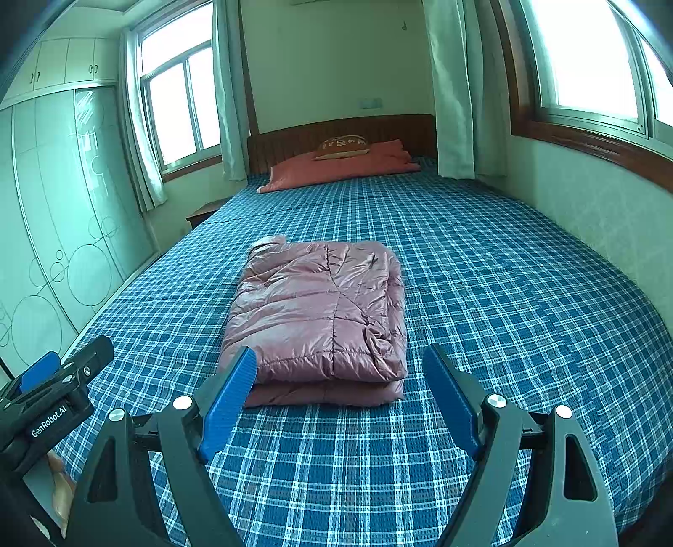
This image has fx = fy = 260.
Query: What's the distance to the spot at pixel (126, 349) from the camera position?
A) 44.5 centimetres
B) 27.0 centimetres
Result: A
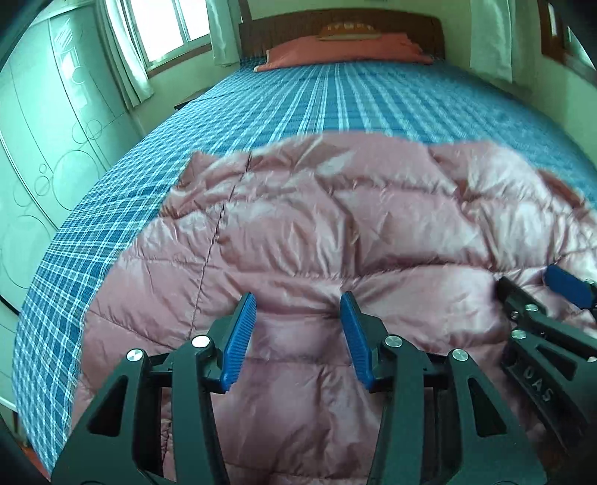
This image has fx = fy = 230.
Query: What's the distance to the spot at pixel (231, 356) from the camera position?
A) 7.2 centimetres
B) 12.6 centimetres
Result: A
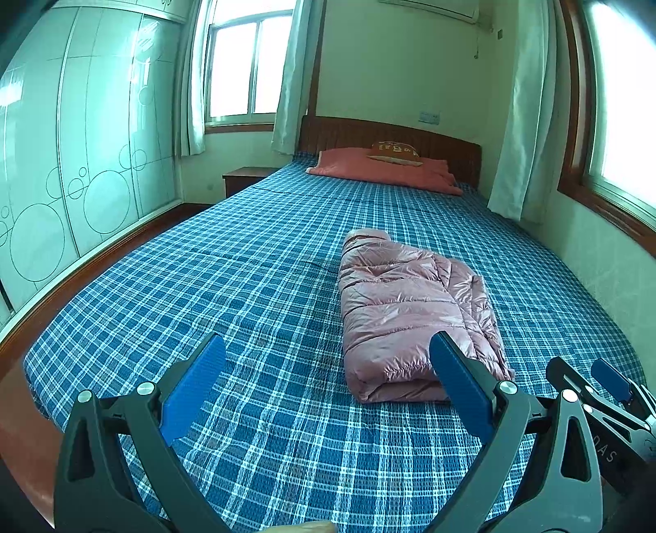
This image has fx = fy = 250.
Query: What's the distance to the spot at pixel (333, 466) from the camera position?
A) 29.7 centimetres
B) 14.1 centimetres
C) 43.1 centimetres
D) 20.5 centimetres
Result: D
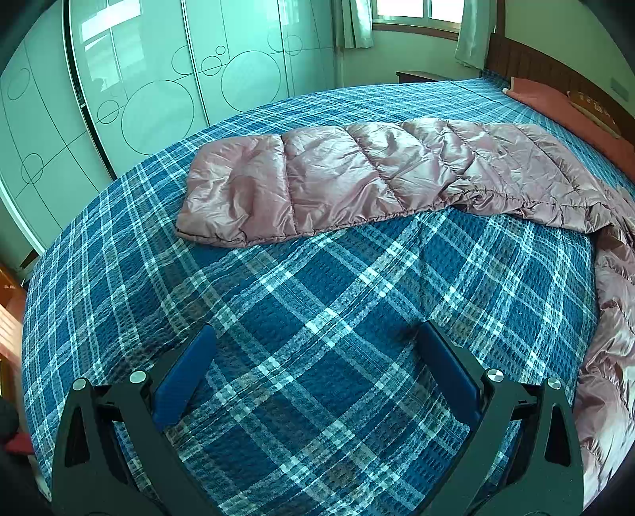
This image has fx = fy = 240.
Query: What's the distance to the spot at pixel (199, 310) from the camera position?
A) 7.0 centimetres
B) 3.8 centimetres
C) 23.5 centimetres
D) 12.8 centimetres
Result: D
